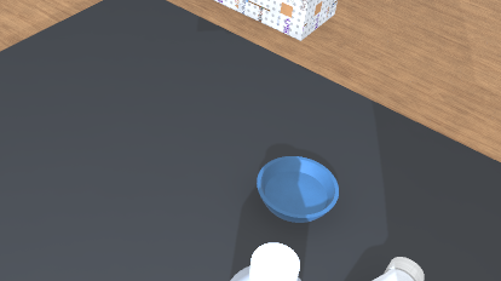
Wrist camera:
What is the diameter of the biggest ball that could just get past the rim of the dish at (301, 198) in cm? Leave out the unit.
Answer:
7.1
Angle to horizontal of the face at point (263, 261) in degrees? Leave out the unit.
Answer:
0
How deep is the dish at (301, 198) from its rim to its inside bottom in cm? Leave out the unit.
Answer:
1.2
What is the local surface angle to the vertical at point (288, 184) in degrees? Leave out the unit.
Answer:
90
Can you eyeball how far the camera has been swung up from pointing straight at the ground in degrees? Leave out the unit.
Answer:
47
